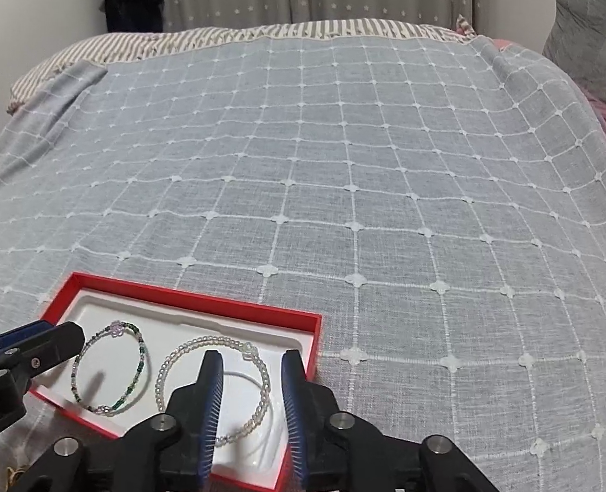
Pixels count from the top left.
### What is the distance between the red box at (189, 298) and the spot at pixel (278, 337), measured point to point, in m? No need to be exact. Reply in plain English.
0.06m

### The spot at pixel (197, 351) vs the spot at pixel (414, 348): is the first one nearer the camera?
yes

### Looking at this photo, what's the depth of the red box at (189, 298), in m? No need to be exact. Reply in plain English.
Its depth is about 0.18m.

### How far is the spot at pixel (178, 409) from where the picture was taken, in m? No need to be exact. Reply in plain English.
Somewhere near 0.08m.

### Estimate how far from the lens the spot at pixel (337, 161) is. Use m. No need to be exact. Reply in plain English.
About 0.41m from the camera.

